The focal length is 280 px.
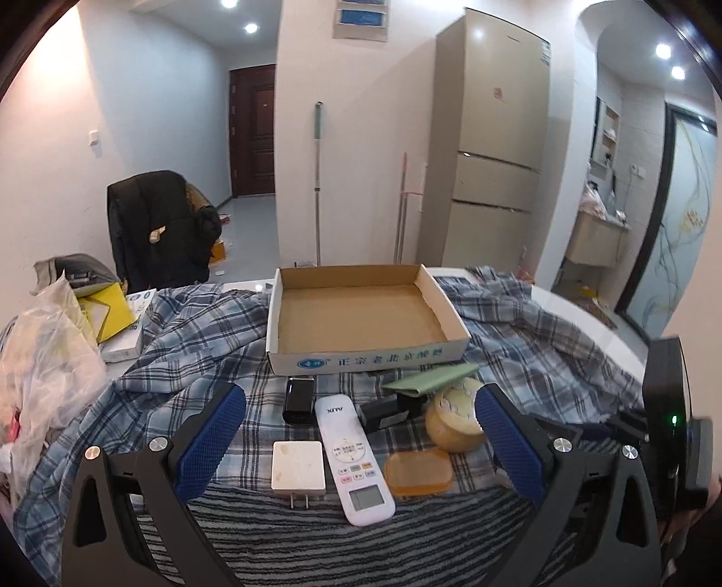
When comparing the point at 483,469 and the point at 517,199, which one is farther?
the point at 517,199

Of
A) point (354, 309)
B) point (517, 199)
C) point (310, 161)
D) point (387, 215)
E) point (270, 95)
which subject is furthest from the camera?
point (270, 95)

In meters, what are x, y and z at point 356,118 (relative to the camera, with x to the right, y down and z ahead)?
(-0.024, -1.106, 1.376)

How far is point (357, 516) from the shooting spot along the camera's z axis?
0.559 feet

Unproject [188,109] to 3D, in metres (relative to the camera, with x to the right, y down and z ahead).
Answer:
(-1.895, -2.153, 2.039)

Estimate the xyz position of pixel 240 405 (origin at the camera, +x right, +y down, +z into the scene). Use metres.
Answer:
(-0.048, 0.040, 0.099)

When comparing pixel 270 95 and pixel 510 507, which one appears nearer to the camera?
pixel 510 507

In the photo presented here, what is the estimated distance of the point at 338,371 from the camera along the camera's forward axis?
1.021ft

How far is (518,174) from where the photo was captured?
116.4 cm

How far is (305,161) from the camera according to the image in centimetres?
149.6

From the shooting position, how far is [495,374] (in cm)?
33.2

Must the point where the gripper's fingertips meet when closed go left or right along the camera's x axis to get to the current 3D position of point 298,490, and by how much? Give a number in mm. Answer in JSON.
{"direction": "left", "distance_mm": 51}

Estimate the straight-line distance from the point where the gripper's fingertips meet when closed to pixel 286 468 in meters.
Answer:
0.143

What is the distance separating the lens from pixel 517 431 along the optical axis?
71mm

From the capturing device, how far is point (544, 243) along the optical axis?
4.910ft

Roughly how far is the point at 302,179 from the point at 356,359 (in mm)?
1548

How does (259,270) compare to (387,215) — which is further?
(259,270)

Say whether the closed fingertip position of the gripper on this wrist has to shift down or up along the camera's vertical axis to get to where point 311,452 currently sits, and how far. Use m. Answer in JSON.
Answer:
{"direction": "down", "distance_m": 0.096}

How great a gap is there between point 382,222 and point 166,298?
1.559 meters

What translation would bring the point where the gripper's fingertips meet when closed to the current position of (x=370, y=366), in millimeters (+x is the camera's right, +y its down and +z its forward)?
(11, 36, 184)

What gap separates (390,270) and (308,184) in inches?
53.87

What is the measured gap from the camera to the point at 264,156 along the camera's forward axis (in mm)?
3588

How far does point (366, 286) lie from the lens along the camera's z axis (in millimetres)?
463

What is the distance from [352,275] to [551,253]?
1.737 meters

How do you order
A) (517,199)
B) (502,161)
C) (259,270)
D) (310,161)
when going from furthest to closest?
(259,270) > (310,161) > (517,199) > (502,161)

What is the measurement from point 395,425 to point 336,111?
5.468ft

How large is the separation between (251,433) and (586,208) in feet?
7.034
